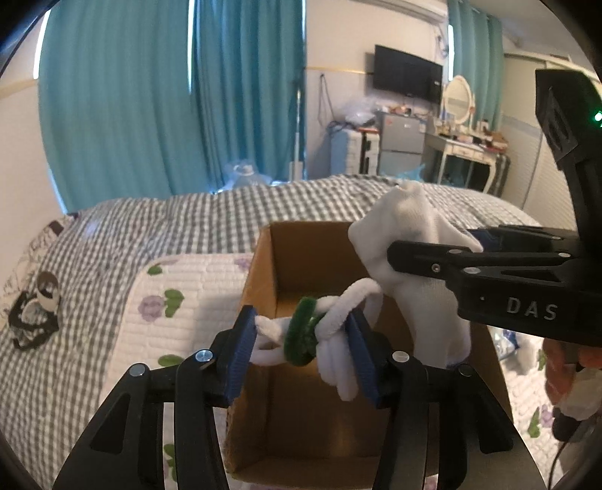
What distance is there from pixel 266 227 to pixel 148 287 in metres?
0.212

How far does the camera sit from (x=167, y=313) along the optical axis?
264mm

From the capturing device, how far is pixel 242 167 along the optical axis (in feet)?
4.541

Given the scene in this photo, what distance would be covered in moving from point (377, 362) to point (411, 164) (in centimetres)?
194.3

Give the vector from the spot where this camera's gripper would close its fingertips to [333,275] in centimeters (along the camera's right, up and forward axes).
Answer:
(4.1, 0.9, 13.8)

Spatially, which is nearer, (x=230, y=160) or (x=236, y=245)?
(x=236, y=245)

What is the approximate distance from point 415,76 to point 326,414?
7.656 ft

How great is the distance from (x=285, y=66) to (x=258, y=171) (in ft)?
3.294

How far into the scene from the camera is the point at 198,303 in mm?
276

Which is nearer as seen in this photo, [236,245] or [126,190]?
[236,245]

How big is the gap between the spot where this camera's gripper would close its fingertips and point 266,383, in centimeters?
11.7

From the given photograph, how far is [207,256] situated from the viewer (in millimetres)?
337

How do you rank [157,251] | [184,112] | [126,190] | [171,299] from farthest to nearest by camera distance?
[184,112] → [126,190] → [157,251] → [171,299]

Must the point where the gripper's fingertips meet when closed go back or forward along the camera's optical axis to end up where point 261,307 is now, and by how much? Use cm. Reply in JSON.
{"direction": "forward", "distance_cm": 7.4}

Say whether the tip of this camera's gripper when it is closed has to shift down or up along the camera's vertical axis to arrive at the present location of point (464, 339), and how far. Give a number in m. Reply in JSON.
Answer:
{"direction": "down", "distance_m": 0.020}

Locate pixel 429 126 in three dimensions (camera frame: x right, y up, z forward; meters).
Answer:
(1.206, 1.170, 1.656)

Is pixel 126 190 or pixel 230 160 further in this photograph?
pixel 230 160

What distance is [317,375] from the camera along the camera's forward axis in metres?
0.217

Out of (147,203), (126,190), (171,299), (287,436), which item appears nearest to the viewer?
(287,436)

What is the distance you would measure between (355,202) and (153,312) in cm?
40.2

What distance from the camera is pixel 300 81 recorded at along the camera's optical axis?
1567 mm

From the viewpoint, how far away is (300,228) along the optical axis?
0.234 metres

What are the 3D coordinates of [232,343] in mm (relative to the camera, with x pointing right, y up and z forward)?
(-25, -35, 83)

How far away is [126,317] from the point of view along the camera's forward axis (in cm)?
25.3

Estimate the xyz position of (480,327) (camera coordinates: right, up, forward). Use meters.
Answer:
(0.145, -0.059, 0.136)

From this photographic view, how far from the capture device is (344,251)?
0.243 meters

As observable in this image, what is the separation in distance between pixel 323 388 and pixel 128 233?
485mm
